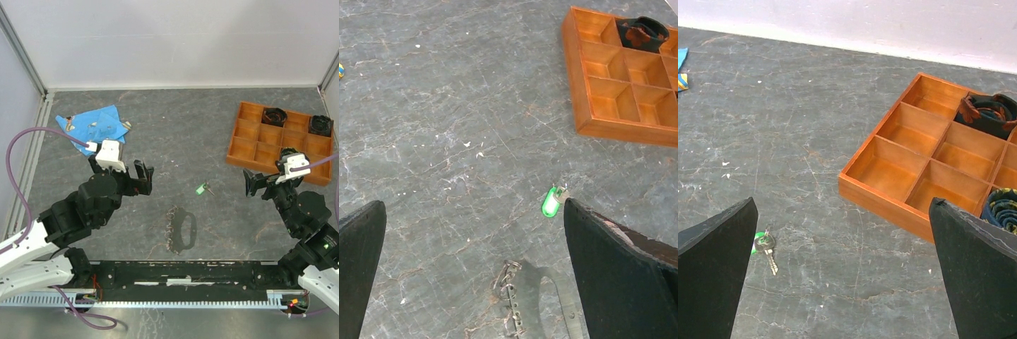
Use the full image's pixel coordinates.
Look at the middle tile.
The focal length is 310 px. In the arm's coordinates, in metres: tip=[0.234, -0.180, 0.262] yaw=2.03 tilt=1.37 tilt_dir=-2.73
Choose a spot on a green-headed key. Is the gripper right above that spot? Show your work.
Green-headed key: pixel (552, 202)
Spot straight below the gripper: (431, 281)
Error right in the image ≈ 0.165 m
Error up in the image ≈ 0.109 m
Image right, in the arm's axes = (cos(yaw), sin(yaw)) = (cos(2.03), sin(2.03)) = (-0.443, 0.896)
Image up, in the arm's axes = (-sin(yaw), cos(yaw)) = (-0.896, -0.443)
Move = error right × image right + error up × image up = 0.165 × (-0.443, 0.896) + 0.109 × (-0.896, -0.443) = (-0.171, 0.100) m
Target = tip + move = (0.234, -0.180) + (-0.171, 0.100) = (0.063, -0.080) m
Distance to move = √((-0.171)² + 0.100²) = 0.198 m
Lined up (within 0.02 m)? 0.198 ≥ 0.02, so no
